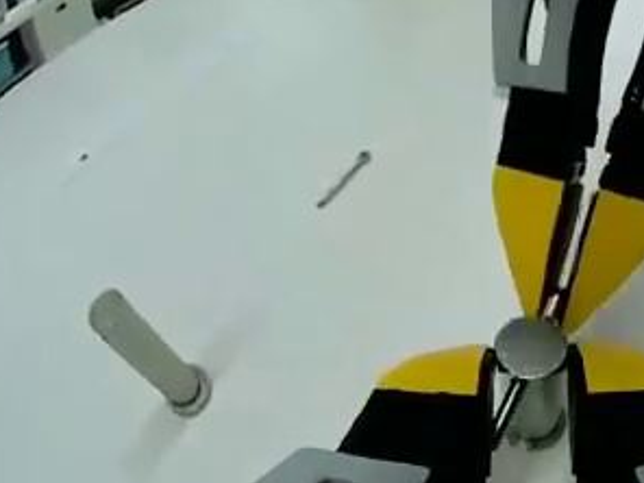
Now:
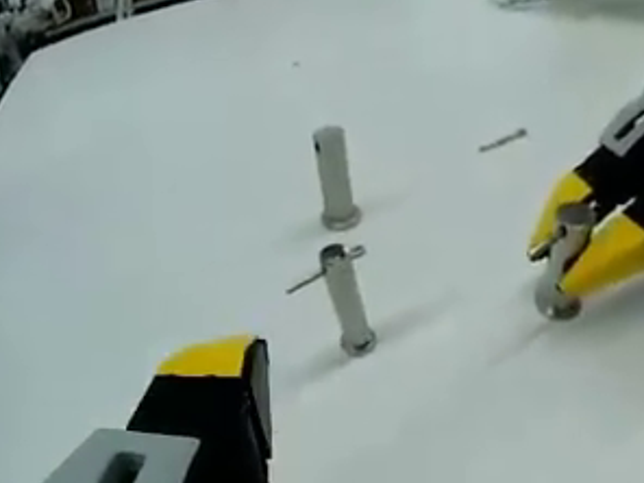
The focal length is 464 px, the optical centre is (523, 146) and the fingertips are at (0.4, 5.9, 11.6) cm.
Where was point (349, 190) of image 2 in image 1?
[175, 357]
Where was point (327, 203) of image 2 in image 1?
[159, 385]
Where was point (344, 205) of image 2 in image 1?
[182, 380]
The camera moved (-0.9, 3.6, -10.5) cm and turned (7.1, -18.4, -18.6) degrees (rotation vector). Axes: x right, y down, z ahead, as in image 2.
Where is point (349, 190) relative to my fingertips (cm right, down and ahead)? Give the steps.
Same point in image 1: (175, 357)
Lens distortion: too large to triangulate
Depth by eye ≈ 27.5 cm
Right of the camera ≈ -10.9 cm
Down from the camera ≈ 2.8 cm
From the fingertips = (right, down, depth) − fingertips = (-10.9, 2.8, 27.5) − (0.4, 5.9, 11.6) = (-11.3, -3.1, 15.9) cm
Between the fingers? no
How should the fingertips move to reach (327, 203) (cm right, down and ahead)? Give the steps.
Same point in image 1: (159, 385)
Lens distortion: too large to triangulate
Depth by eye ≈ 27.0 cm
Right of the camera ≈ -12.2 cm
Down from the camera ≈ 3.6 cm
From the fingertips = (right, down, depth) − fingertips = (-12.2, 3.6, 27.0) − (0.4, 5.9, 11.6) = (-12.6, -2.3, 15.4) cm
Between the fingers? no
